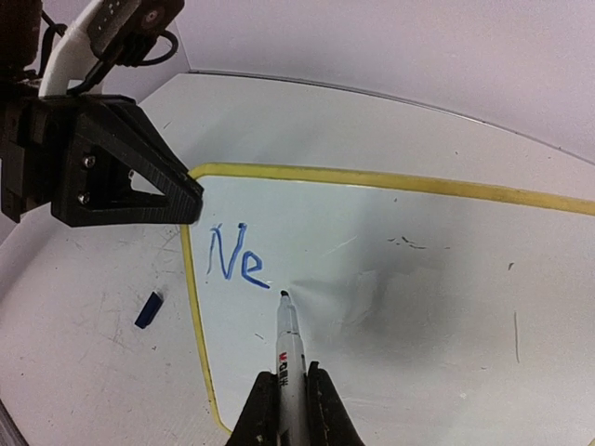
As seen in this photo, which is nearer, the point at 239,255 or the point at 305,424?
the point at 305,424

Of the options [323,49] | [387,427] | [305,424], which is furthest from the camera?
[323,49]

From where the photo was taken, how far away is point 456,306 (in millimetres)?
129

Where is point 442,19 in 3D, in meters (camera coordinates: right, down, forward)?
(0.234, -0.321, 0.388)

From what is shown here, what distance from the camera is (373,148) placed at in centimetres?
43.3

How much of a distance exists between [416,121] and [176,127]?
417 mm

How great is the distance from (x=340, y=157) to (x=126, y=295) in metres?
0.327

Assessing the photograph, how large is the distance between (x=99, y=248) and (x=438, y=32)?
1.969 ft

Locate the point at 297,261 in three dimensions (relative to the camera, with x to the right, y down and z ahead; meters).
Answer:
(0.003, 0.016, 0.147)

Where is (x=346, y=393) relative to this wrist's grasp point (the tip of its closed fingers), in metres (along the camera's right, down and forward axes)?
(0.029, 0.044, 0.071)

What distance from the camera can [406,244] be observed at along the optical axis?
0.129 metres

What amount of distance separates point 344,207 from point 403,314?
5.7cm

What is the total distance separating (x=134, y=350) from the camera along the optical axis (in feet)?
0.963

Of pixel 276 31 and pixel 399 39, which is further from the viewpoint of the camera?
pixel 276 31

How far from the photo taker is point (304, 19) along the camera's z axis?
1.674ft

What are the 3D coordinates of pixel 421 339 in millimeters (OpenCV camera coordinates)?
(63, 55, 139)

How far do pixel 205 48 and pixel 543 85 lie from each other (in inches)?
28.07

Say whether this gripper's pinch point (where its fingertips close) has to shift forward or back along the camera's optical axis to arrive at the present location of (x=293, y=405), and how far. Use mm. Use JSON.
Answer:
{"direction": "back", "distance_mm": 21}

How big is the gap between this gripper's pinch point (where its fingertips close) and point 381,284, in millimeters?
63

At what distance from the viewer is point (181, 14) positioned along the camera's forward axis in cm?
62.3

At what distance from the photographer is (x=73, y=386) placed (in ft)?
0.888

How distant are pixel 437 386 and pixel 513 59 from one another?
488mm

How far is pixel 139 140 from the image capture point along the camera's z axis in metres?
0.146

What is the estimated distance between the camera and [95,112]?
0.436 ft

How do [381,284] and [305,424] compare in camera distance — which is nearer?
[305,424]

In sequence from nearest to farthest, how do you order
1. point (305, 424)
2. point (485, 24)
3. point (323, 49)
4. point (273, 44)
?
1. point (305, 424)
2. point (485, 24)
3. point (323, 49)
4. point (273, 44)

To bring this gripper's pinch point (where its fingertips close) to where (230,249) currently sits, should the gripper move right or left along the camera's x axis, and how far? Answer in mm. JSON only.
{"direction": "left", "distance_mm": 32}
